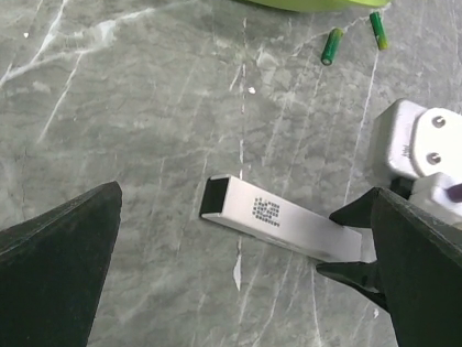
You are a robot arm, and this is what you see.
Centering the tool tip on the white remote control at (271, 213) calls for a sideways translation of 1.1 cm to the right.
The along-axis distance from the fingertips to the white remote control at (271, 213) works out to 7.4 cm.
